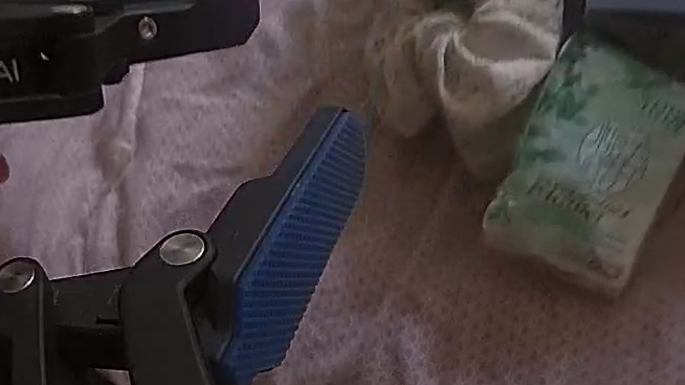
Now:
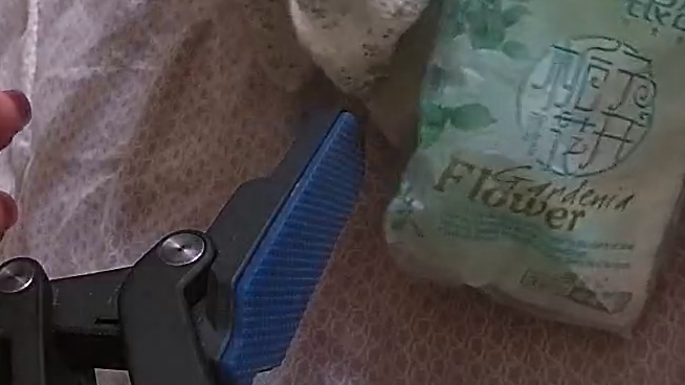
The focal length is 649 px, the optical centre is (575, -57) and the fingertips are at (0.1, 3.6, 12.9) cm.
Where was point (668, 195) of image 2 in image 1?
[648, 216]
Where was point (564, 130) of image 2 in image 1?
[601, 167]
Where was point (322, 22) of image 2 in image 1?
[456, 94]
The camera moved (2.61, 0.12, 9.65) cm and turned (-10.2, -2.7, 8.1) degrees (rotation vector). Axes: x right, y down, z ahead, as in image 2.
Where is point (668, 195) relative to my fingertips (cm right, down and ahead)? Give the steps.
In image 1: (648, 216)
Lens distortion: too large to triangulate
Estimated depth ~ 11.0 cm
Right of the camera ~ 1.7 cm
Down from the camera ~ 4.6 cm
Offset = (right, down, depth) - fingertips = (1.7, 4.6, 11.0) - (0.1, 3.6, 12.9) = (1.6, 1.0, -1.9) cm
Would closing now pinch that exact spot? yes
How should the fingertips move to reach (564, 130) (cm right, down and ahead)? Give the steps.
In image 1: (601, 167)
Lens distortion: too large to triangulate
Estimated depth ~ 10.2 cm
Right of the camera = (x - centre x) * depth / focal length = (564 - 575) * 10.2 / 649 = -0.2 cm
Down from the camera = (y - centre y) * depth / focal length = (130 - (-57)) * 10.2 / 649 = 2.9 cm
Offset = (right, down, depth) - fingertips = (-0.2, 2.9, 10.2) - (0.1, 3.6, 12.9) = (-0.3, -0.7, -2.7) cm
Would closing now pinch that exact spot? maybe
